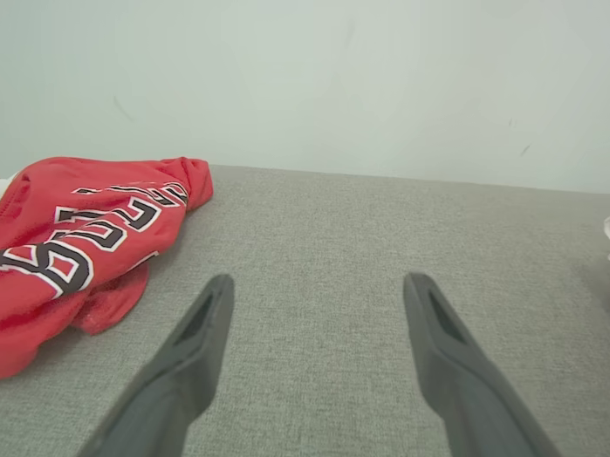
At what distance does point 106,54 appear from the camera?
586mm

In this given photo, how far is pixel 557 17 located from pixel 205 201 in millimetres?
490

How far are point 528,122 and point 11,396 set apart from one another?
639 mm

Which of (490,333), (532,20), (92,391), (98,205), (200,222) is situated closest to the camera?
(92,391)

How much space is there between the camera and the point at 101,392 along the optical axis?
0.204 meters

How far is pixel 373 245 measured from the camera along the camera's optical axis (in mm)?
317

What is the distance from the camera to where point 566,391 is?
208mm

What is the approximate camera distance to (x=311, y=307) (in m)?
0.255

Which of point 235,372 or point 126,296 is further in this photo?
point 126,296

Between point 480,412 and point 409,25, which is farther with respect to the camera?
point 409,25

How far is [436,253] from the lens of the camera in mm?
309

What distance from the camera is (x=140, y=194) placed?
288 millimetres

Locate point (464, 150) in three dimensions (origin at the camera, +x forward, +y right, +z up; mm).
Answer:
(609, 228, 111)

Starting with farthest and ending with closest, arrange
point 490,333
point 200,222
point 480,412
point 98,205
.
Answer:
point 200,222 → point 98,205 → point 490,333 → point 480,412

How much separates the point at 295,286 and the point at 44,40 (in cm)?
54.2

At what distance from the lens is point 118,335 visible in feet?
0.768

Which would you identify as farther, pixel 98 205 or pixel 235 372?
pixel 98 205

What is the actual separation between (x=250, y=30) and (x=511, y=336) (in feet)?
1.610

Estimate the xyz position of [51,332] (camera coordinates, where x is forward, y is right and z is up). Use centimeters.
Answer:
(20.5, -12.6, -5.2)

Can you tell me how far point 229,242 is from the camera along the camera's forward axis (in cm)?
31.6

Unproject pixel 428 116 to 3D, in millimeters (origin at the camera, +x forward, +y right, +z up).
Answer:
(593, 170, 153)

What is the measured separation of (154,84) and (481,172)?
0.476 m

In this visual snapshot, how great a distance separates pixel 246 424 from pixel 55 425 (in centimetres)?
9.1
